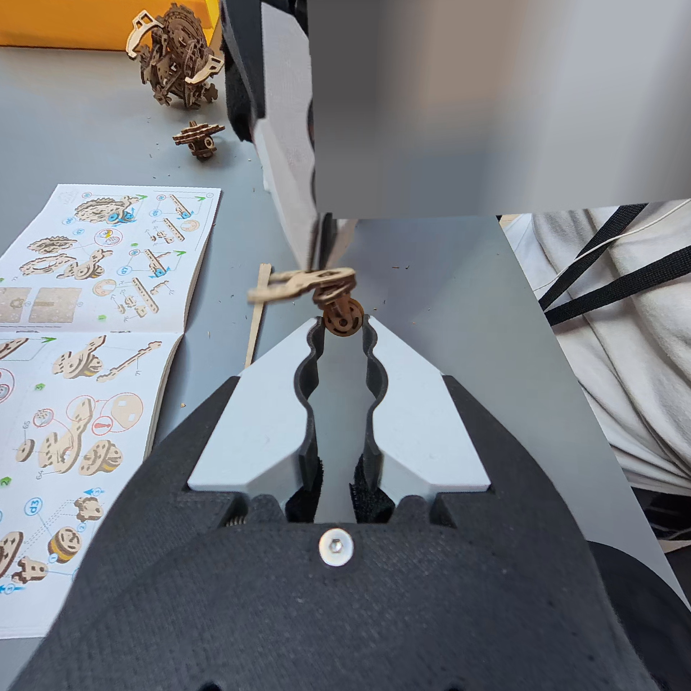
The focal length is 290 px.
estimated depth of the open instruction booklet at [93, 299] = 20 centimetres
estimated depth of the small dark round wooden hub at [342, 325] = 15 centimetres
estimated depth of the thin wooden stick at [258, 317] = 20 centimetres
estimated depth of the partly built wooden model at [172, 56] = 31 centimetres
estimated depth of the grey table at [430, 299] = 22 centimetres
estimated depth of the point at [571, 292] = 25 centimetres
